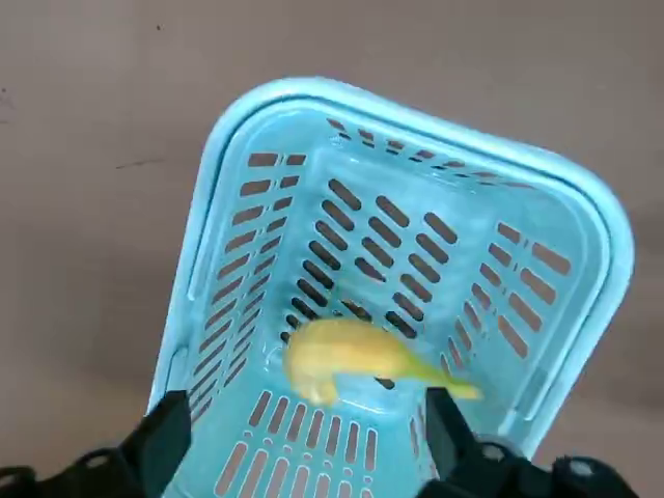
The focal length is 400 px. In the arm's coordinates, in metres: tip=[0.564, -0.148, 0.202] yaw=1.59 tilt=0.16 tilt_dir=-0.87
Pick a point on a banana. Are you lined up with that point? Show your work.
Banana: at (358, 353)
Going straight down, the gripper lands at: (352, 265)
Gap right in the image ≈ 0.010 m
Gap up in the image ≈ -0.046 m
Image right, in the arm's axes = (cos(yaw), sin(yaw)) = (cos(1.59), sin(1.59)) = (-0.019, 1.000)
Image up, in the arm's axes = (-sin(yaw), cos(yaw)) = (-1.000, -0.019)
Move = gap right · image right + gap up · image up = 0.010 · (-0.019, 1.000) + (-0.046) · (-1.000, -0.019) = (0.046, 0.011) m
Target = tip + move = (0.564, -0.148) + (0.046, 0.011) = (0.610, -0.137) m
Distance to move = √(0.046² + 0.011²) = 0.047 m
Lined up (within 0.02 m)? 0.047 ≥ 0.02, so no
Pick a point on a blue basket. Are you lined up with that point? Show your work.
Blue basket: at (259, 114)
Going straight down, the gripper lands at: (352, 265)
Gap right in the image ≈ -0.030 m
Gap up in the image ≈ 0.108 m
Image right, in the arm's axes = (cos(yaw), sin(yaw)) = (cos(1.59), sin(1.59)) = (-0.019, 1.000)
Image up, in the arm's axes = (-sin(yaw), cos(yaw)) = (-1.000, -0.019)
Move = gap right · image right + gap up · image up = -0.030 · (-0.019, 1.000) + 0.108 · (-1.000, -0.019) = (-0.107, -0.032) m
Target = tip + move = (0.564, -0.148) + (-0.107, -0.032) = (0.457, -0.180) m
Distance to move = √((-0.107)² + (-0.032)²) = 0.112 m
Lined up (within 0.02 m)? 0.112 ≥ 0.02, so no
